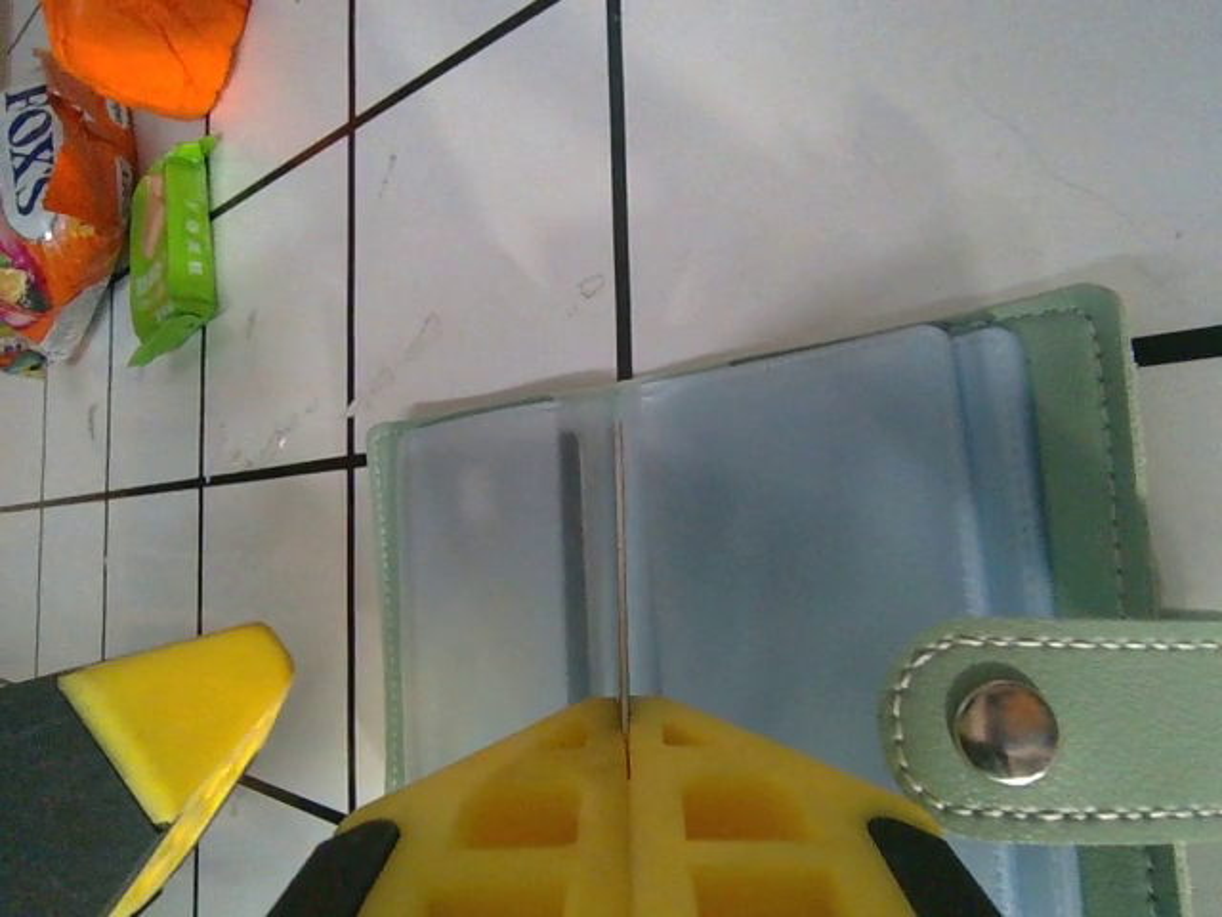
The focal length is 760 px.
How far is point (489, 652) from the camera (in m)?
0.158
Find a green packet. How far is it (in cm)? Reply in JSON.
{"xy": [172, 228], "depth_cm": 26.8}
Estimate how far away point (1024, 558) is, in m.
0.097
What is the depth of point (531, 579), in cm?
15.2
